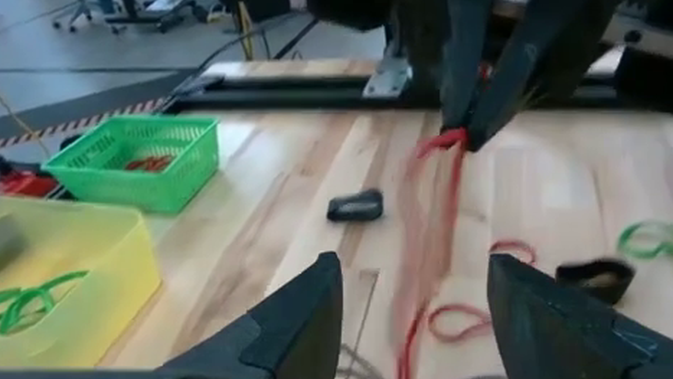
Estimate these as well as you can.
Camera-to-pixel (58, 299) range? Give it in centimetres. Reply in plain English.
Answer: 40.7 cm.
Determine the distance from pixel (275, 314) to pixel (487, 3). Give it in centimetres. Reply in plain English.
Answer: Around 13.9 cm, point to point.
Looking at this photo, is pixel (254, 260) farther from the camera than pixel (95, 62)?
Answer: no
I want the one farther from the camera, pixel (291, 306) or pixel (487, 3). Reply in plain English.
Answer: I'd go with pixel (487, 3).
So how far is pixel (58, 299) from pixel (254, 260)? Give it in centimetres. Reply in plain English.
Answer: That's roughly 16.4 cm.
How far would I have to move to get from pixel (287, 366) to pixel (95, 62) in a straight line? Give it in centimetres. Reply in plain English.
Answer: Approximately 433.1 cm.
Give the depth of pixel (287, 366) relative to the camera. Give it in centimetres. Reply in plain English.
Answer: 6.4 cm or so.
